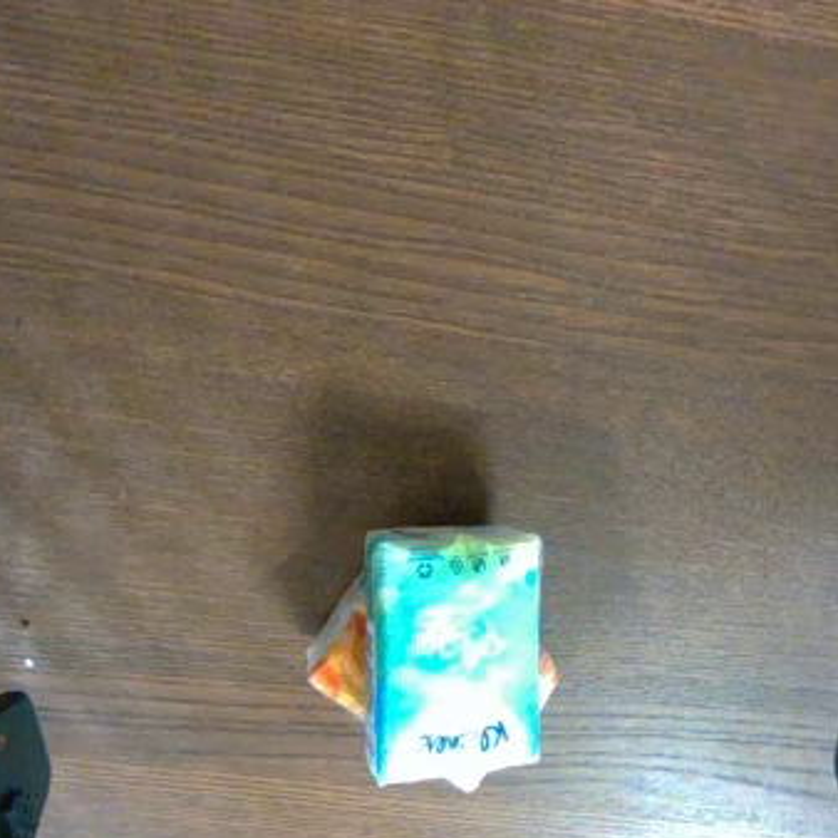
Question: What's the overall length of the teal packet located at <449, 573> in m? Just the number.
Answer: 0.078

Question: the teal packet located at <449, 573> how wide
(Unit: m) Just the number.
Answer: 0.052

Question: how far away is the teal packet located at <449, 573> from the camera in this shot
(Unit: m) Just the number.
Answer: 0.237

